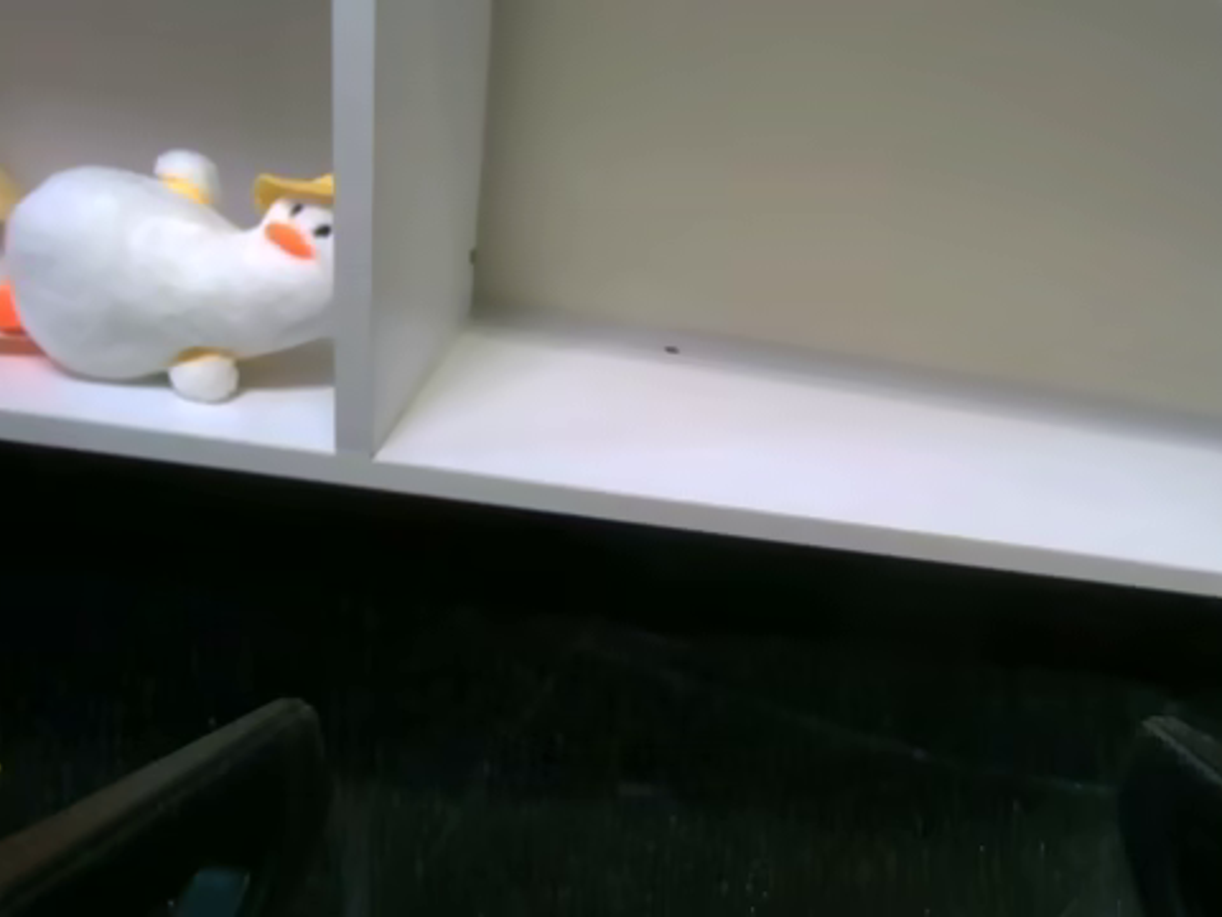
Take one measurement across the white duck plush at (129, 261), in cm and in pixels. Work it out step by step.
Actual size ~ 7.1 cm
Endpoints: (108, 377), (145, 176)
Apparent size = sqrt((145 - 108)**2 + (377 - 176)**2) = 204 px
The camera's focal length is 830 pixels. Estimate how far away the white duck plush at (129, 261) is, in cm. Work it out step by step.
Distance = focal length * actual size / apparent size = 830 * 7.1 / 204 = 28.9 cm
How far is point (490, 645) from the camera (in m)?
0.34
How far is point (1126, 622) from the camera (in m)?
0.43
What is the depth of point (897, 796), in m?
0.31
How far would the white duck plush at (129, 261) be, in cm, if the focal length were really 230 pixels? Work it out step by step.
Distance = focal length * actual size / apparent size = 230 * 7.1 / 204 = 8.0 cm
